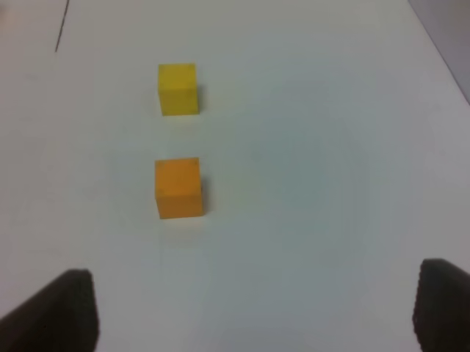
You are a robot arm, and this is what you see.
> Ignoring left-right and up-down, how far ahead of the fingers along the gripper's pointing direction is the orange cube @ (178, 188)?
About 252 millimeters, forward only.
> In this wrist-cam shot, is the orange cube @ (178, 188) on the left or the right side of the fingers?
Left, I think.
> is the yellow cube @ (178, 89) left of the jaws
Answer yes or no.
yes
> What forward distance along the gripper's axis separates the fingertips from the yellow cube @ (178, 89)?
363 millimeters from the fingertips.
